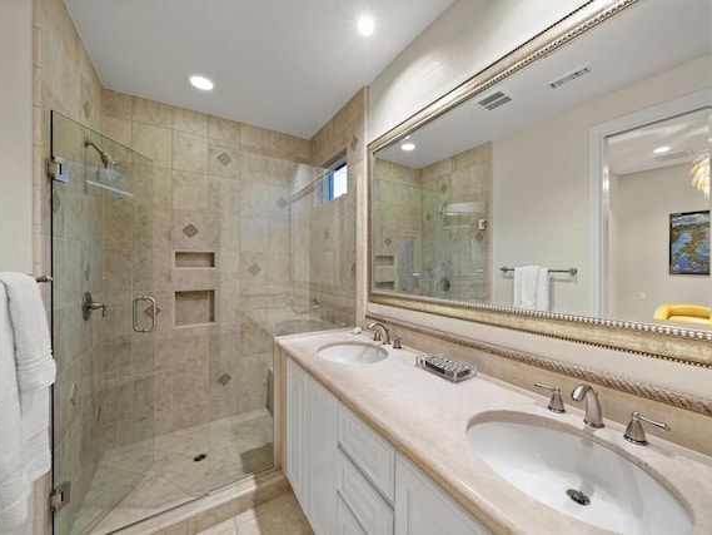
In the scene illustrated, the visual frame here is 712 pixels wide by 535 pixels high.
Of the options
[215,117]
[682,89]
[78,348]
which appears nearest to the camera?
[682,89]

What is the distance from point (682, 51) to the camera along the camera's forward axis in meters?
0.66

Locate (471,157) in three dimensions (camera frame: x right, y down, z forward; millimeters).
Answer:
(536, -506, 1285)

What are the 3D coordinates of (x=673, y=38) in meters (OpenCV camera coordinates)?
(0.82, -0.59, 0.68)

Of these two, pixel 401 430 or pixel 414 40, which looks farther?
pixel 414 40

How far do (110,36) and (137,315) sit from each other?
1.70m

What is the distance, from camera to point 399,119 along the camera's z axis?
5.47 ft

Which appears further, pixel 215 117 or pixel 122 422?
pixel 215 117

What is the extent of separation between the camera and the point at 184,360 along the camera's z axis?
7.57 ft

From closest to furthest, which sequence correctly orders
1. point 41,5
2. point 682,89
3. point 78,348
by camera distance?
point 682,89 → point 41,5 → point 78,348

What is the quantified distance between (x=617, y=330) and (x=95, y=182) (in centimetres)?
252

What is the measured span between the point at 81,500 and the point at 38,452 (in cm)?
84

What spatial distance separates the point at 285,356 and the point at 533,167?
59.8 inches

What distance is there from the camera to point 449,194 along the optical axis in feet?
4.63

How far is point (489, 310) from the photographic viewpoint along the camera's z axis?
3.75ft

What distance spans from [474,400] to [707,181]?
0.83 m

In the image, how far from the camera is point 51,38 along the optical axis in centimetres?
137

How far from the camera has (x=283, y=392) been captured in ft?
5.70

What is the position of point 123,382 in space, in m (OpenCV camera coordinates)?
(-1.56, 0.78, 2.04)

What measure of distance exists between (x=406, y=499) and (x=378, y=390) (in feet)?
1.08

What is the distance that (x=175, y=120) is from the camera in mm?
2333

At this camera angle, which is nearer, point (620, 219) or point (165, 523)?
point (620, 219)

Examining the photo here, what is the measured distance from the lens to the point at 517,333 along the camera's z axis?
3.38 ft
